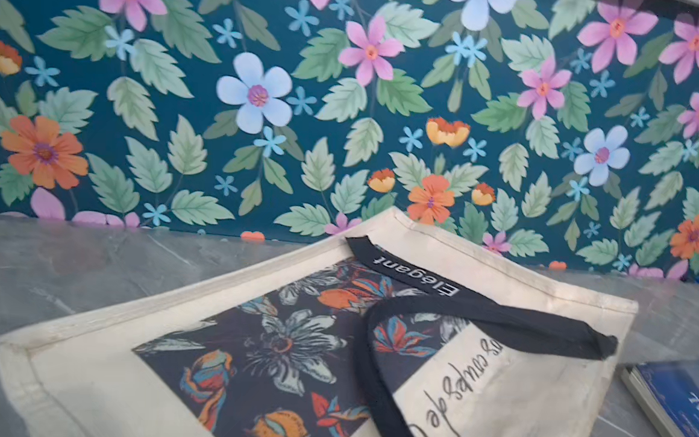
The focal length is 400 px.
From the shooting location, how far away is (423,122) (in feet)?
1.80

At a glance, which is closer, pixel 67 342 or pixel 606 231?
pixel 67 342

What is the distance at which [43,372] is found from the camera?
22.2 centimetres

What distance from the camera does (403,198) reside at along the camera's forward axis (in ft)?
1.96

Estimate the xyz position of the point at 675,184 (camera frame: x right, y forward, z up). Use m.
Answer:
(0.531, 0.584, 0.053)

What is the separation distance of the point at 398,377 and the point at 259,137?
1.309 ft

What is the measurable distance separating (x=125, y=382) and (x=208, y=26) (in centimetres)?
39.7

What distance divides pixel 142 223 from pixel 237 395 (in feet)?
1.49

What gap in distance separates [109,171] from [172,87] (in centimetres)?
13.6

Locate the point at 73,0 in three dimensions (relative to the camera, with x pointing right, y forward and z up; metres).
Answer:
(-0.280, 0.490, 0.211)

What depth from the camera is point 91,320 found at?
0.828ft

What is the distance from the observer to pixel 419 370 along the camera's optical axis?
0.24m

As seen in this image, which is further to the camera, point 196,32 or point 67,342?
point 196,32

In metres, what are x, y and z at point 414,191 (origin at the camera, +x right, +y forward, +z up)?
(0.099, 0.593, 0.035)

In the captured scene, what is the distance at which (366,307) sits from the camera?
0.946ft

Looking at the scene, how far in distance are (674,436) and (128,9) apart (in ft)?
2.31

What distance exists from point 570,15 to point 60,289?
2.144 ft

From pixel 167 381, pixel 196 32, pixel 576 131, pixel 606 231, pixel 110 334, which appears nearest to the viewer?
pixel 167 381

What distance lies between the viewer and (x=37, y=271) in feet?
1.60

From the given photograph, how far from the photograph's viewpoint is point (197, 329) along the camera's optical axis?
0.845ft

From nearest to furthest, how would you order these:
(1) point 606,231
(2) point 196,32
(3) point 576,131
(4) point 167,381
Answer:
(4) point 167,381 → (2) point 196,32 → (3) point 576,131 → (1) point 606,231

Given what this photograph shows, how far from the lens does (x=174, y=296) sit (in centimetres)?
27.8

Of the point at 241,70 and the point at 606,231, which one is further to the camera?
the point at 606,231
